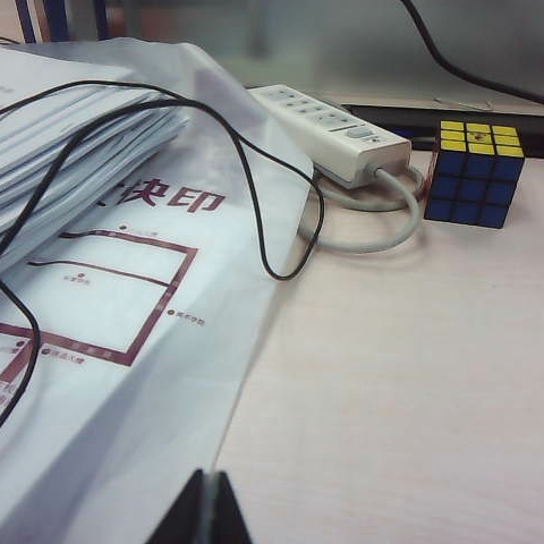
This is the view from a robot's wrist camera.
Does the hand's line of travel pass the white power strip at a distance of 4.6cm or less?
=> no
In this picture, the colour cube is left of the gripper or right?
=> right
